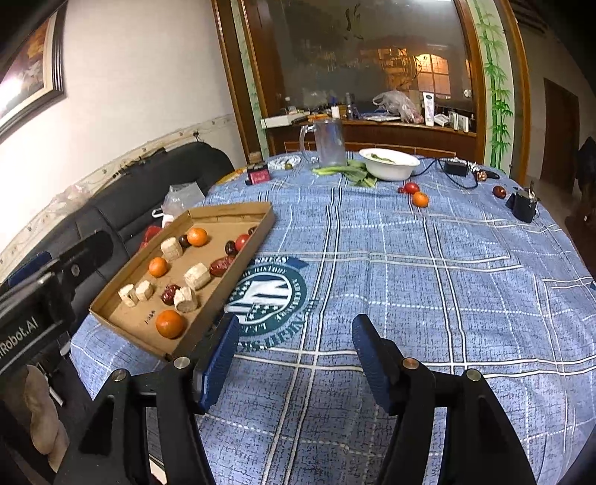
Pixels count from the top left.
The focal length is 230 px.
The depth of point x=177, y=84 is 108.5 centimetres.
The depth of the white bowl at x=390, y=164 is 43.2 centimetres.
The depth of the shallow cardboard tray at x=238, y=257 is 28.5 centimetres.
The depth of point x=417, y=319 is 20.5 centimetres.
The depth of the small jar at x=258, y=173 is 56.3 centimetres.
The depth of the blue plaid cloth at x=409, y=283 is 24.6 centimetres.
